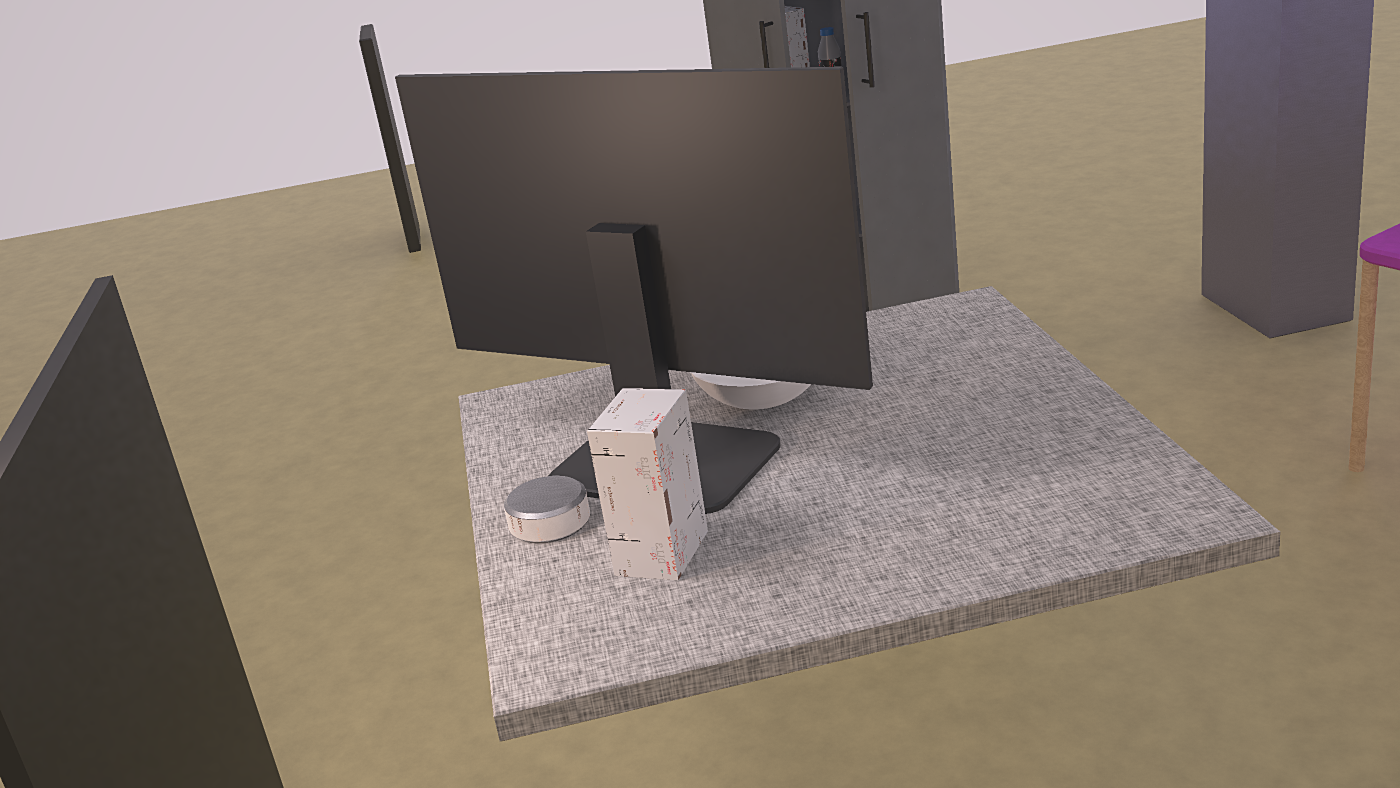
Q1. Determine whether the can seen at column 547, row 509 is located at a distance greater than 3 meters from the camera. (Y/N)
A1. N

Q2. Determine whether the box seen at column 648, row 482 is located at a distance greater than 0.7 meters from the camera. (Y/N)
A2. Y

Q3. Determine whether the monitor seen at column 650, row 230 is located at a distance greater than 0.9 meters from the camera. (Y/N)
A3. Y

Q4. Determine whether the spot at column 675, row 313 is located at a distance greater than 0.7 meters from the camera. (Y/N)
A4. Y

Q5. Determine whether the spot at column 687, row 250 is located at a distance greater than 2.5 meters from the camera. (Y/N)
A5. N

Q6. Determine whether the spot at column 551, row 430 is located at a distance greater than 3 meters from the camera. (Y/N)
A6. N

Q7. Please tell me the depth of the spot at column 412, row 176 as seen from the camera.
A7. 5.65 meters

